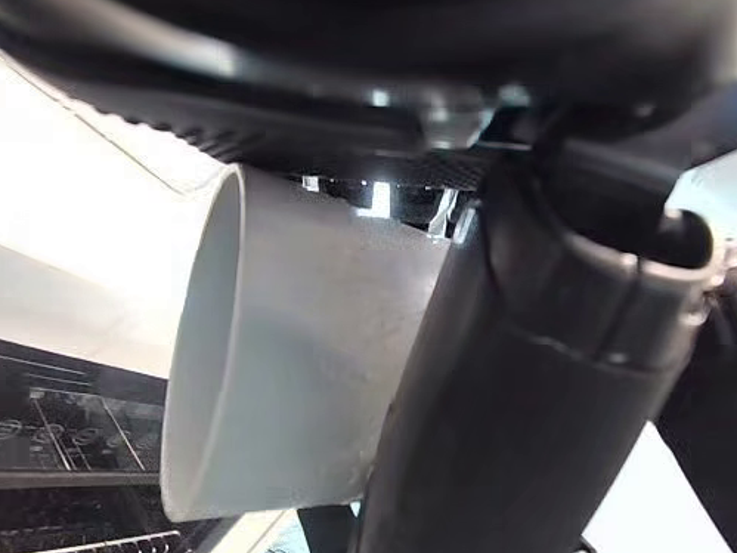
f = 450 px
Operator: Could you estimate how far pixel x=483, y=107 is from the camera? A rough figure will do.
Robot: 0.06 metres
Operator: How far would I have to move to get from pixel x=725, y=435 to pixel x=291, y=386 in a straight line? A rough figure will do.
Robot: 0.08 metres
Operator: How far is pixel x=291, y=386 from where the picture was taken? A rough figure will do.
Robot: 0.09 metres
Operator: How far off is pixel x=619, y=331 from whoever took this picture? A rough figure will do.
Robot: 0.05 metres
